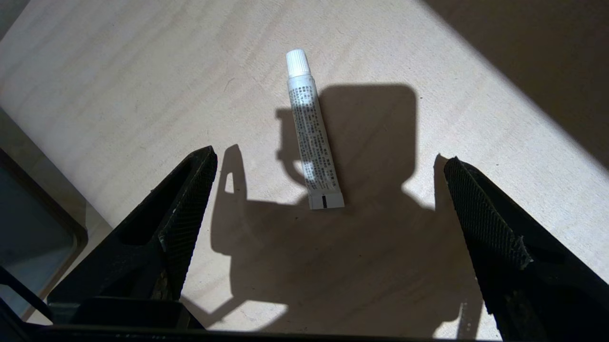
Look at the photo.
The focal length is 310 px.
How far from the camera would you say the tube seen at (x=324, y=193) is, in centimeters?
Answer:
About 14.7 centimeters.
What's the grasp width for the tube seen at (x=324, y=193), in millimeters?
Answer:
About 13 millimeters.
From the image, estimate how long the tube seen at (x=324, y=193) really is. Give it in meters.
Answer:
About 0.077 meters.
